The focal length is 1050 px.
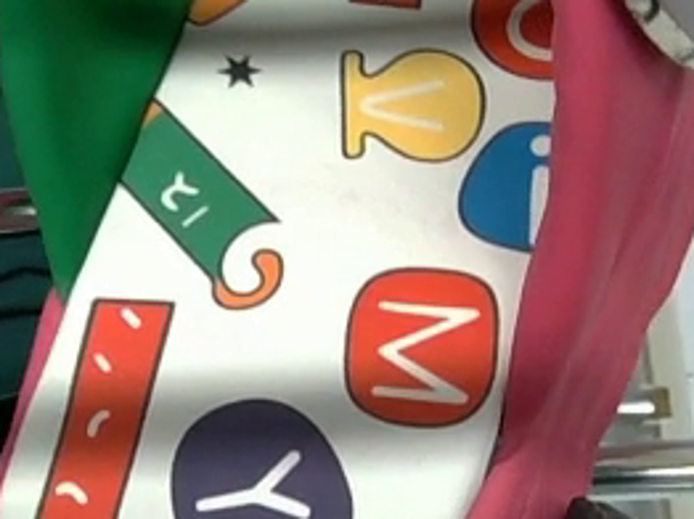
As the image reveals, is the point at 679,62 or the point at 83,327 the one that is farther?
the point at 83,327

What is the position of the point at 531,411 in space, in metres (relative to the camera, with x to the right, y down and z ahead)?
(0.024, 0.020, 0.135)

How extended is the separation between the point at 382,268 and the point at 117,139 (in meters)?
0.044

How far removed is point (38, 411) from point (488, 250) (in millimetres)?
66

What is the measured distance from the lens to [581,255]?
0.130m

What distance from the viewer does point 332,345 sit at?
0.141 meters

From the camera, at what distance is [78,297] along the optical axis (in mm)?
148

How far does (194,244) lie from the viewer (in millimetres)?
150

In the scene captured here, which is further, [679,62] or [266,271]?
[266,271]

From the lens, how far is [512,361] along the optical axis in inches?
5.32

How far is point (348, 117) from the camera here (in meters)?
0.158

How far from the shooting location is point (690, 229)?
0.534ft

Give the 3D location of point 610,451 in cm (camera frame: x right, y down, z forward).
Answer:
(4.3, 3.2, 17.2)

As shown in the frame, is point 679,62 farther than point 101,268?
No

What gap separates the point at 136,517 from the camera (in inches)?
5.29

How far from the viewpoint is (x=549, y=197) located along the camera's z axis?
0.421 ft

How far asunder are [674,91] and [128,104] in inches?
3.02

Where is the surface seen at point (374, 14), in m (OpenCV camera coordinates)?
(0.004, -0.037, 0.167)

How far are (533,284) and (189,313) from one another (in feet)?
0.154

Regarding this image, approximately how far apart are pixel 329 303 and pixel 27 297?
0.523 feet
